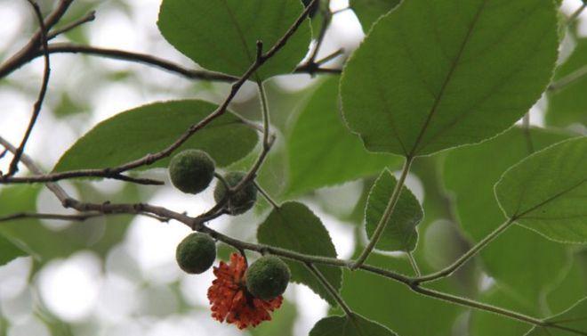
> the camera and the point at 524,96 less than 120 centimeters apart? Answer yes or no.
Yes.
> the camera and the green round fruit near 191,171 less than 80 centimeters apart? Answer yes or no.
Yes.
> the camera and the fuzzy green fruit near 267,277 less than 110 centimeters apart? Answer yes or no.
Yes.
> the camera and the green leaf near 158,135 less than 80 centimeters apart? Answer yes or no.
Yes.
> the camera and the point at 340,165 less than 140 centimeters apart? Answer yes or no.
Yes.
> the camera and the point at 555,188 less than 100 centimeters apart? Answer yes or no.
Yes.
